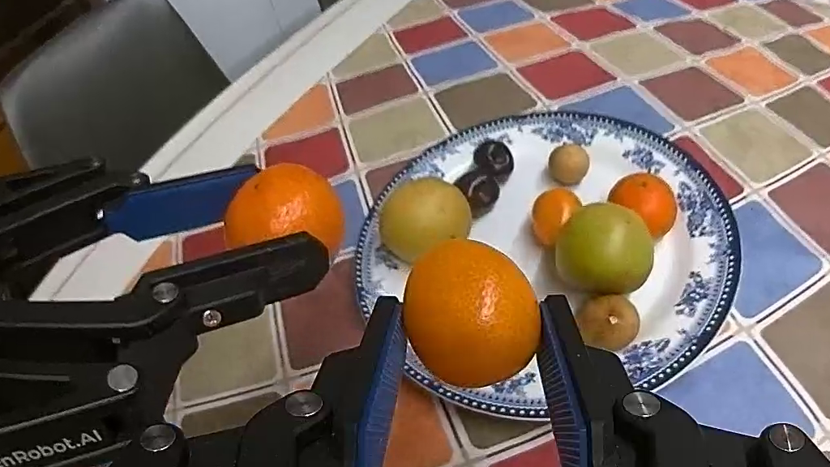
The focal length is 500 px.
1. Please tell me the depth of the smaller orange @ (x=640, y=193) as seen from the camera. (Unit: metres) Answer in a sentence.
That's 0.258 metres.
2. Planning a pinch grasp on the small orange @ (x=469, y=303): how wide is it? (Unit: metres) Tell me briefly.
Looks like 0.032 metres.
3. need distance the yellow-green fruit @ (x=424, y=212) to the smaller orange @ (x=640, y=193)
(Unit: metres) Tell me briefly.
About 0.116 metres, straight-line.
